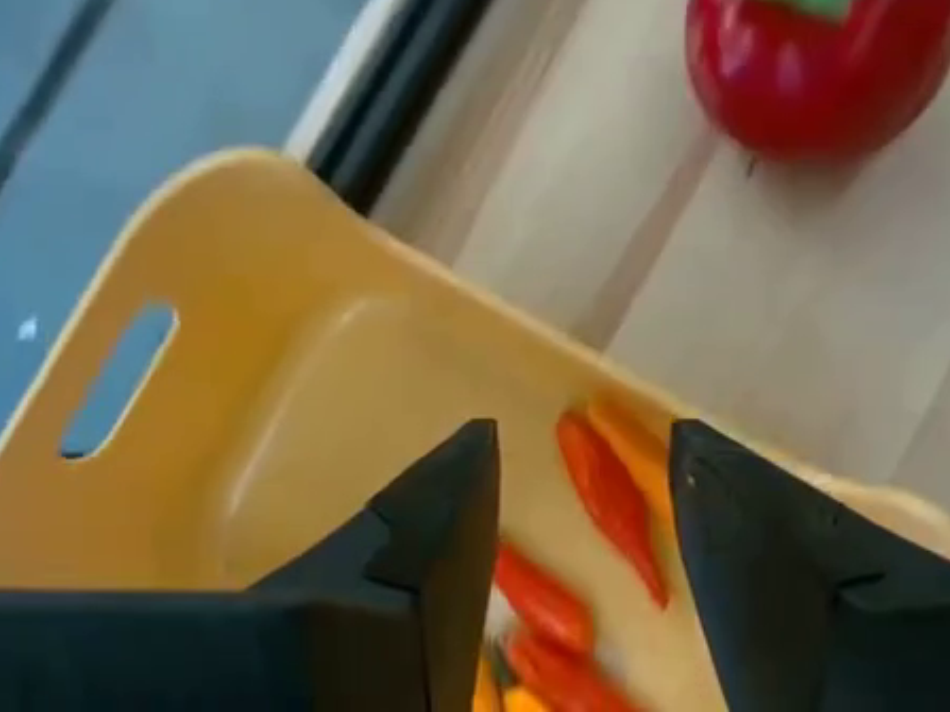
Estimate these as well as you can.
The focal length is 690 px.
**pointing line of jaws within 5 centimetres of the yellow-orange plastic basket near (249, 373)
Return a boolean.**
False

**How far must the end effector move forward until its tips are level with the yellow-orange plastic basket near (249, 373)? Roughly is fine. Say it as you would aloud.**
Ten centimetres

